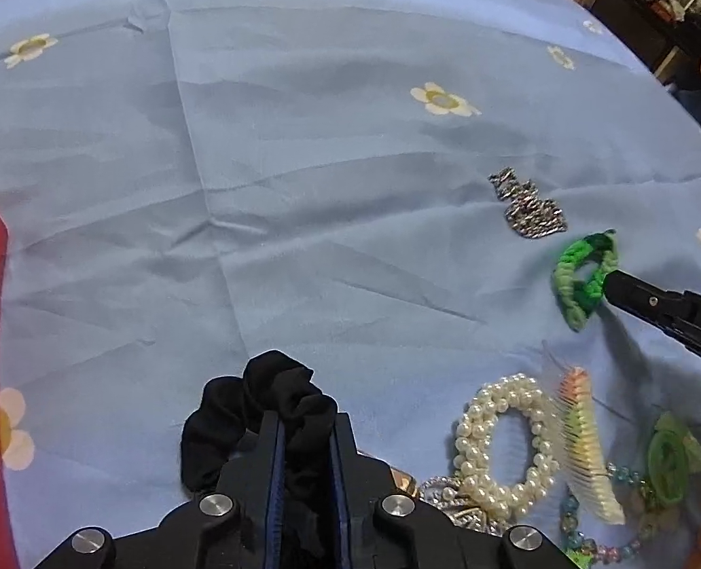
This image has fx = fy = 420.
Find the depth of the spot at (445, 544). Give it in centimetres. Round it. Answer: 6 centimetres.
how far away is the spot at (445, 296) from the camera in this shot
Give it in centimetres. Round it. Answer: 20 centimetres.
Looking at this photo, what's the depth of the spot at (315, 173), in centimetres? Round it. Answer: 21 centimetres.
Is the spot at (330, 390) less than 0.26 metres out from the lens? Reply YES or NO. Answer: YES.
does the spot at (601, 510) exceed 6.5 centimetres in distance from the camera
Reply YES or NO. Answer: YES.
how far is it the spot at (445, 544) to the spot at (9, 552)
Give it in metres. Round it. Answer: 0.14 metres.
